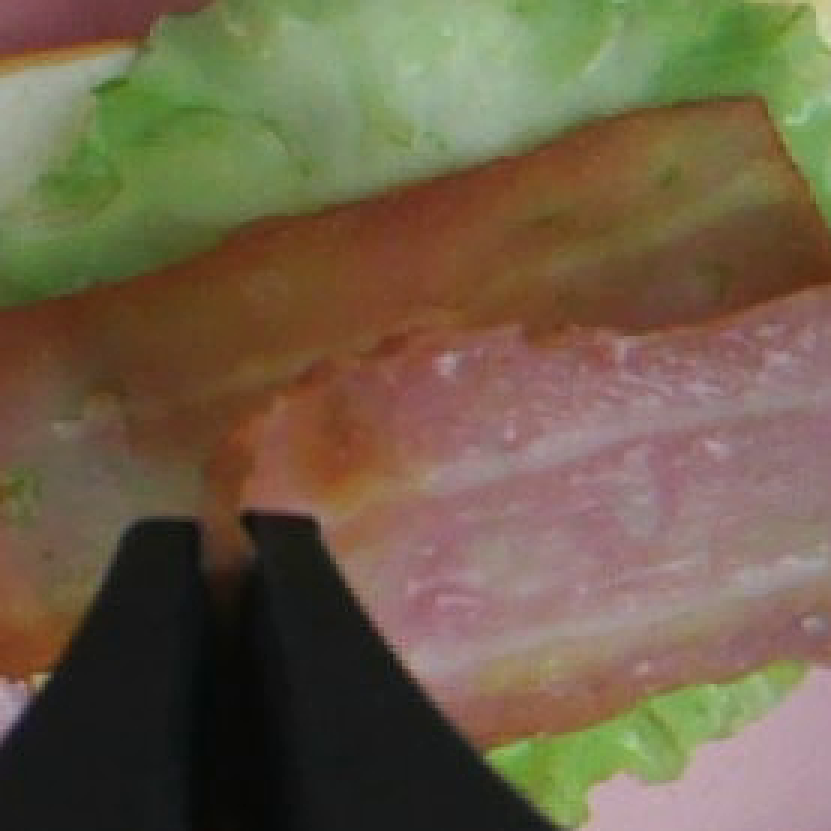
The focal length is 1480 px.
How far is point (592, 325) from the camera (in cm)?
17.2
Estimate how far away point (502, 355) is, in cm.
15.7
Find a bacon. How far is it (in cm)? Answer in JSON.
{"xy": [580, 523], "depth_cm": 15.7}
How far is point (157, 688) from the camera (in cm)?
9.0
